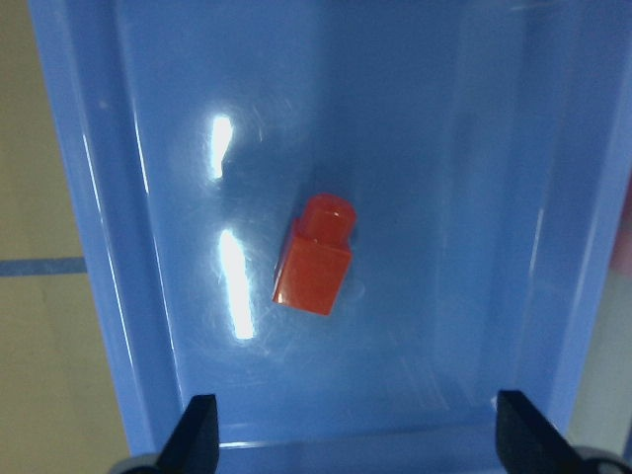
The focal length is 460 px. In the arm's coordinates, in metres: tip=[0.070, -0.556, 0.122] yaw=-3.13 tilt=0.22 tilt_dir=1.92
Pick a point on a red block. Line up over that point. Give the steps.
Red block: at (317, 254)
Going straight down, the gripper lands at: (333, 310)
Offset right in the image: about -0.008 m
Offset up in the image: about 0.030 m
Image right, in the arm's axes = (cos(yaw), sin(yaw)) = (cos(-3.13), sin(-3.13)) = (-1.000, -0.012)
Image up, in the arm's axes = (-sin(yaw), cos(yaw)) = (0.012, -1.000)
Move = offset right * image right + offset up * image up = -0.008 * (-1.000, -0.012) + 0.030 * (0.012, -1.000) = (0.008, -0.030) m
Target = tip + move = (0.070, -0.556) + (0.008, -0.030) = (0.078, -0.586) m
Distance to move = sqrt(0.008^2 + (-0.030)^2) = 0.031 m
Lined up before the move (within 0.02 m)? 0.031 >= 0.02, so no
